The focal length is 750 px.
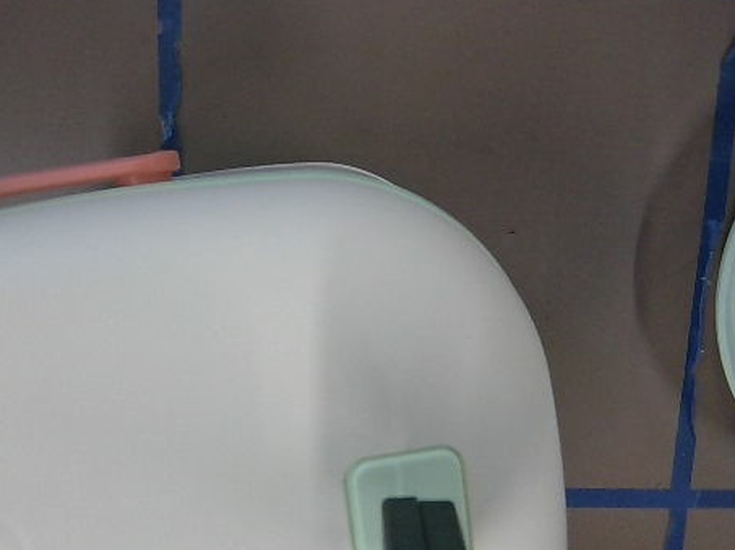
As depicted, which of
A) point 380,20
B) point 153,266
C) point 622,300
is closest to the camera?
point 153,266

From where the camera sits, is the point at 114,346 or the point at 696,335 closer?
the point at 114,346

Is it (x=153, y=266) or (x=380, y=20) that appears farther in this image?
(x=380, y=20)

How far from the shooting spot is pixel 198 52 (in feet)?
1.055

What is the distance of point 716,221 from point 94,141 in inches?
11.00

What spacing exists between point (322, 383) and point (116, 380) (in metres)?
0.045

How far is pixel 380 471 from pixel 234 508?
3.5cm

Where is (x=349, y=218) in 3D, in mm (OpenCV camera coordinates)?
(-4, -13, 166)

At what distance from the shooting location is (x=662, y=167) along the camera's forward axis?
1.110 feet

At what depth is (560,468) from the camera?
0.604 ft

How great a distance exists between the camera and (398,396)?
16.8 centimetres

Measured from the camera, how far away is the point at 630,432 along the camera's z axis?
362 mm

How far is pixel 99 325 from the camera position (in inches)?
6.38

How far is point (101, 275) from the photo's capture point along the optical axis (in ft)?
0.530

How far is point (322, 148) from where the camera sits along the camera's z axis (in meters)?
0.331

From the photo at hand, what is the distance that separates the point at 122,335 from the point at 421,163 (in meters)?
0.198

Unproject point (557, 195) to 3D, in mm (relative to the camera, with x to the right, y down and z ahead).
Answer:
(85, -36, 339)

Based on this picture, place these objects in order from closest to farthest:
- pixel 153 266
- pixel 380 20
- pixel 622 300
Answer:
pixel 153 266
pixel 380 20
pixel 622 300

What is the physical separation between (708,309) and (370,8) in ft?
0.674

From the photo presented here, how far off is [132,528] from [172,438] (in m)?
0.024

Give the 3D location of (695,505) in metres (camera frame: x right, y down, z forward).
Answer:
(0.161, 0.113, 0.371)

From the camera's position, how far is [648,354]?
35.5cm
